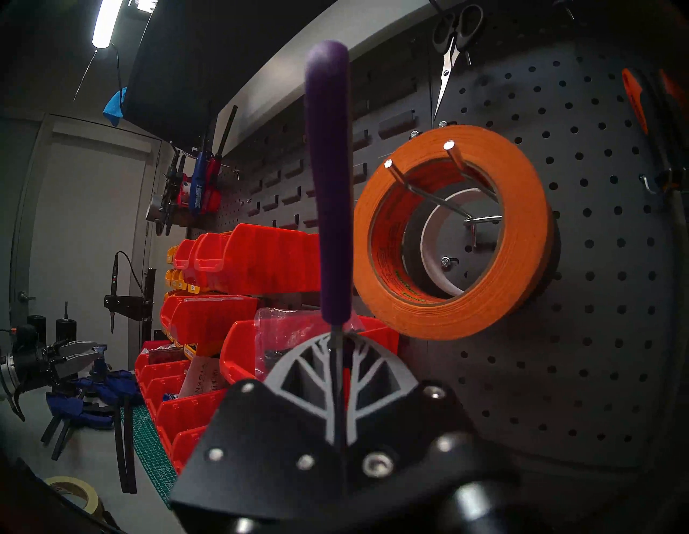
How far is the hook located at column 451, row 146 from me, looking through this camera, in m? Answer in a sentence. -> The camera sees the hook located at column 451, row 146 at a depth of 0.114 m.
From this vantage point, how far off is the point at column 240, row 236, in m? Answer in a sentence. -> Seen from the camera, the point at column 240, row 236 lies at a depth of 0.261 m.
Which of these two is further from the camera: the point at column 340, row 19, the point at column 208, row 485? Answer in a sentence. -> Of the point at column 340, row 19 and the point at column 208, row 485, the one sitting further away is the point at column 340, row 19.
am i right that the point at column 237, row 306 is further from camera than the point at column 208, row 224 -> no
